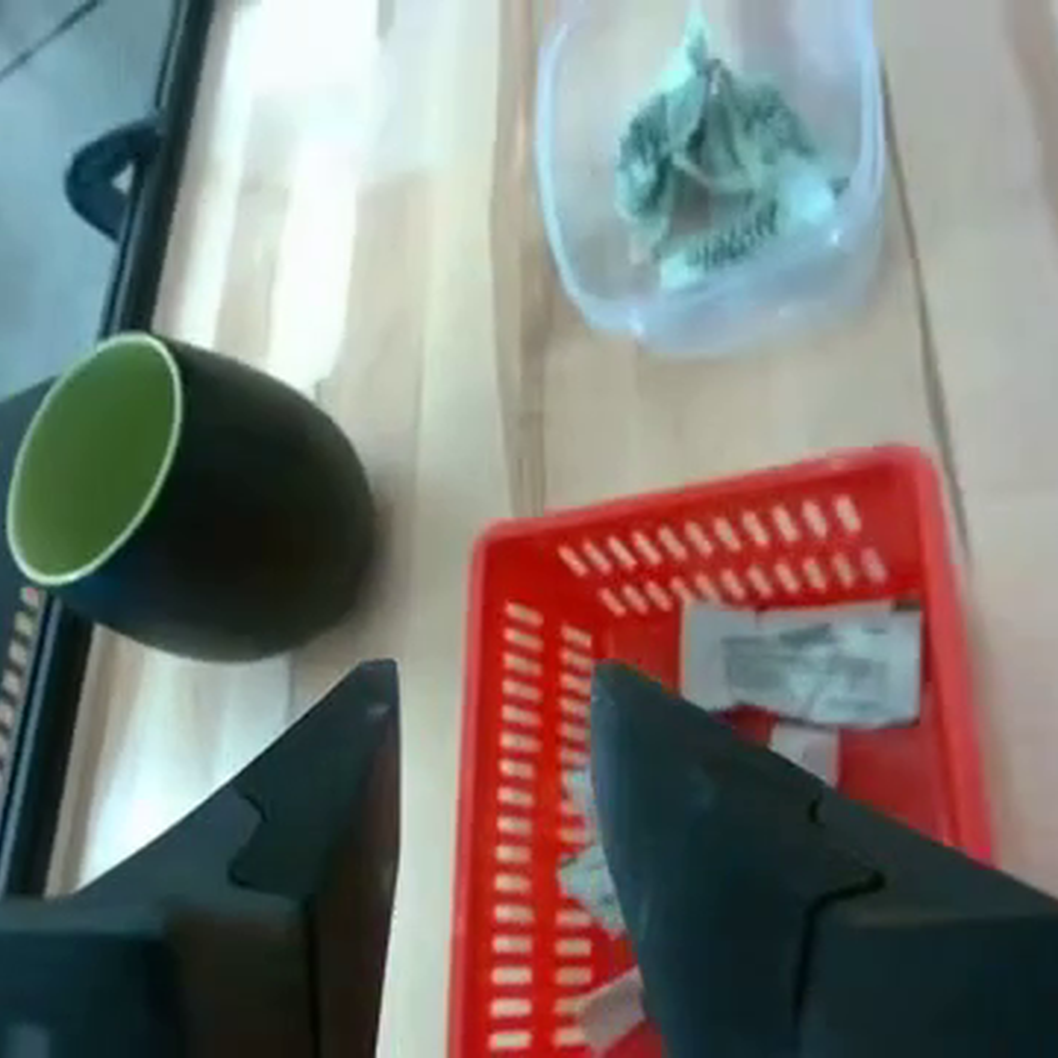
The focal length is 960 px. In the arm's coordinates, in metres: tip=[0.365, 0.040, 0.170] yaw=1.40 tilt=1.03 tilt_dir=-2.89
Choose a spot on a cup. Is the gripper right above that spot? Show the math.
Cup: pixel (189, 518)
Where the gripper would land: (848, 909)
Offset right in the image: about -0.136 m
Offset up in the image: about 0.108 m
Image right, in the arm's axes = (cos(yaw), sin(yaw)) = (cos(1.40), sin(1.40)) = (0.170, 0.985)
Image up, in the arm's axes = (-sin(yaw), cos(yaw)) = (-0.985, 0.170)
Move = offset right * image right + offset up * image up = -0.136 * (0.170, 0.985) + 0.108 * (-0.985, 0.170) = (-0.130, -0.116) m
Target = tip + move = (0.365, 0.040) + (-0.130, -0.116) = (0.235, -0.076) m
Distance to move = sqrt((-0.130)^2 + (-0.116)^2) = 0.174 m
Lined up (within 0.02 m)? 0.174 >= 0.02, so no
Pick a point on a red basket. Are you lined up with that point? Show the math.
Red basket: pixel (809, 533)
Where the gripper would land: (848, 909)
Offset right in the image: about 0.018 m (measured parallel to the ground, though from here the point appears left of the landing spot)
Offset up in the image: about 0.077 m
Image right, in the arm's axes = (cos(yaw), sin(yaw)) = (cos(1.40), sin(1.40)) = (0.170, 0.985)
Image up, in the arm's axes = (-sin(yaw), cos(yaw)) = (-0.985, 0.170)
Move = offset right * image right + offset up * image up = 0.018 * (0.170, 0.985) + 0.077 * (-0.985, 0.170) = (-0.073, 0.031) m
Target = tip + move = (0.365, 0.040) + (-0.073, 0.031) = (0.292, 0.071) m
Distance to move = sqrt((-0.073)^2 + 0.031^2) = 0.079 m
Lined up (within 0.02 m)? 0.079 >= 0.02, so no
